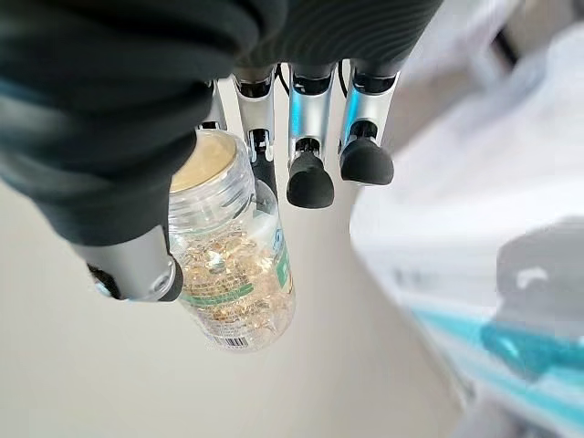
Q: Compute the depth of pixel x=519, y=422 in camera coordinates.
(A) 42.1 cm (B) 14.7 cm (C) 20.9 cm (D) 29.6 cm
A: A
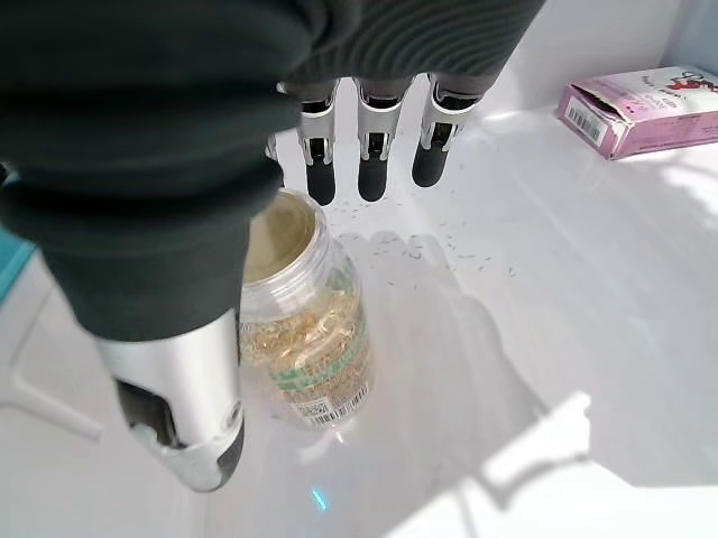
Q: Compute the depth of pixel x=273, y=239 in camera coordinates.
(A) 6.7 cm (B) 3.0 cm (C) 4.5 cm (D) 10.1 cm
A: D
